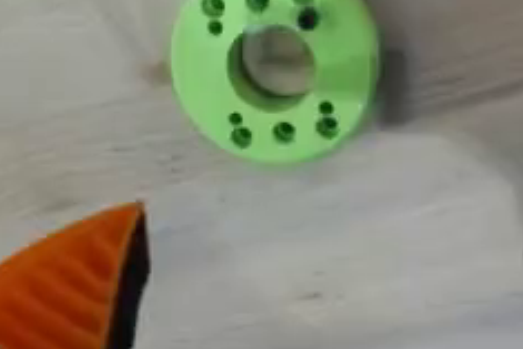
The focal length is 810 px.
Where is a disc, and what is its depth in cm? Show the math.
Pixel: (214, 72)
Opposite edges: (172, 60), (377, 60)
Size in pixels = 377 − 172 = 205 px
True size ≈ 8.7 cm
Depth = focal length × true size ÷ size in pixels = 810 × 8.7 ÷ 205 = 34.4 cm
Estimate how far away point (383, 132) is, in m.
0.364
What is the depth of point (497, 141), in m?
0.357
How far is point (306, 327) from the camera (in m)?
0.411
